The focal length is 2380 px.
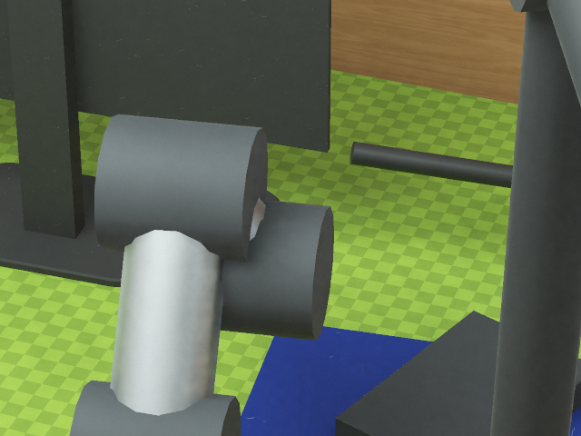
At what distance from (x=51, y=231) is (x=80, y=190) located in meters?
0.052

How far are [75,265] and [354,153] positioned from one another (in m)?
0.299

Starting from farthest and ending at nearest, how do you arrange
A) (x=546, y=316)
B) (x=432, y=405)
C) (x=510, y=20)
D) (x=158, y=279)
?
1. (x=510, y=20)
2. (x=432, y=405)
3. (x=158, y=279)
4. (x=546, y=316)

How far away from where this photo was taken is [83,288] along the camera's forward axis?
2.303m

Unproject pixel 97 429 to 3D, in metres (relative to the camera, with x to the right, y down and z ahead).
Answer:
(-0.143, 0.156, 1.763)

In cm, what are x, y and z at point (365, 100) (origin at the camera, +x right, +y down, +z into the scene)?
(8.2, -12.8, 259.9)

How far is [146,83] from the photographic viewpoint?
7.419ft

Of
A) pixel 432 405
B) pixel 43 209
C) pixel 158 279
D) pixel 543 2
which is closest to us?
pixel 543 2

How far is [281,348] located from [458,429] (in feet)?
0.736

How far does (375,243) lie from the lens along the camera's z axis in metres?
2.366

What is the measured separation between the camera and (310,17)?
7.109 feet

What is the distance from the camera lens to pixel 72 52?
88.93 inches

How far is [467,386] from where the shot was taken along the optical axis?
2.121m

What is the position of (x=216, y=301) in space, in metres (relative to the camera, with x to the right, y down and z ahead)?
(-0.056, 0.062, 1.788)

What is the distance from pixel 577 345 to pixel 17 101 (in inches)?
34.45

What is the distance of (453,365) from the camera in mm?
2147

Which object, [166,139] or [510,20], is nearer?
[166,139]

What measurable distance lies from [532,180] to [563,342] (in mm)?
133

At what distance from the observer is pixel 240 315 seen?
5.931 feet

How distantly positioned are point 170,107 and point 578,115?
0.887m

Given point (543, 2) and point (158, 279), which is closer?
point (543, 2)

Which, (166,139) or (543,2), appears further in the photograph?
(166,139)

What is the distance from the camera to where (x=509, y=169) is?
226.3 cm
